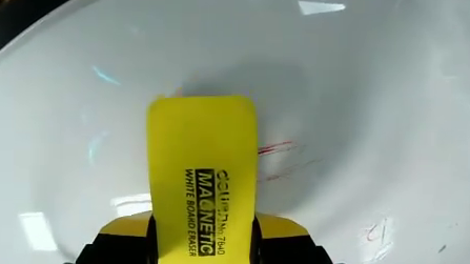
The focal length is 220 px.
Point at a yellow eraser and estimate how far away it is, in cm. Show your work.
Pixel: (203, 161)
Opposite edges: (150, 197), (256, 197)
Size in the image = 256 - 150 = 106 px
Real size ≈ 4.9 cm
Depth = focal length × real size / size in the image = 220 × 4.9 / 106 = 10.2 cm
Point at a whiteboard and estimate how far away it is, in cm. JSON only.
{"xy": [61, 104], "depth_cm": 13.6}
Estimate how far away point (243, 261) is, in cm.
9.5
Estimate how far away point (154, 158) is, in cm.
9.6
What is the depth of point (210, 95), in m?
0.125
